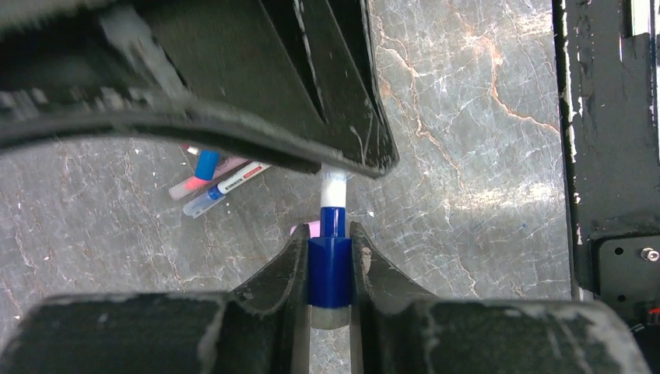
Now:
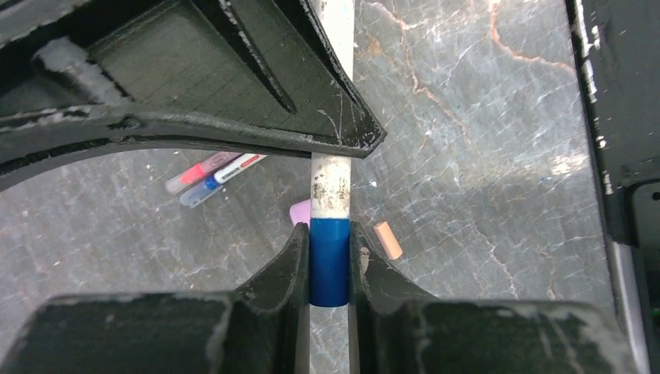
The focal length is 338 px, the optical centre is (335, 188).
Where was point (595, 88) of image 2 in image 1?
[576, 151]
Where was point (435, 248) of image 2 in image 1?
[421, 278]
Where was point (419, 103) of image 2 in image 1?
[420, 144]
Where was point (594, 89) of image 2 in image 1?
[574, 152]
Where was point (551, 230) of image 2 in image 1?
[526, 271]
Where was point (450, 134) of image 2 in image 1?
[445, 176]
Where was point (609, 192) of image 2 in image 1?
[579, 243]
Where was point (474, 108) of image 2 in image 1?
[469, 155]
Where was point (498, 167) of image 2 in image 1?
[485, 211]
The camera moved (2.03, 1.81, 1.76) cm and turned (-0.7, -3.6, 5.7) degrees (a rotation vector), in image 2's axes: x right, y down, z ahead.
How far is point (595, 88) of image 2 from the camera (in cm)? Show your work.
Same point in image 1: (576, 151)
Lens distortion: small
Without the rotation = (576, 151) rotated by (0.7, 3.6, -5.7) degrees = (605, 119)
Disparity in y = 119 − 88 = 31 px
Pixels from centre = 119 − 188 = -69 px
Depth = (focal length × move down − pixels from centre × move ahead) ÷ disparity = (338 × 1.81 − (-69) × 1.76) ÷ 31 = (611.78 − (-121.44)) ÷ 31 = 733.22 ÷ 31 = 23.7 cm
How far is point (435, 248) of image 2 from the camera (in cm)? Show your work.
Same point in image 1: (421, 278)
Lens distortion: small
Without the rotation = (421, 278) rotated by (0.7, 3.6, -5.7) degrees = (452, 265)
Disparity in x = 452 − 435 = 17 px
Pixels from centre = 452 − 335 = 117 px
Depth = (focal length × move right − pixels from centre × move ahead) ÷ disparity = (338 × 2.03 − 117 × 1.76) ÷ 17 = (686.14 − 205.92) ÷ 17 = 480.22 ÷ 17 = 28.2 cm
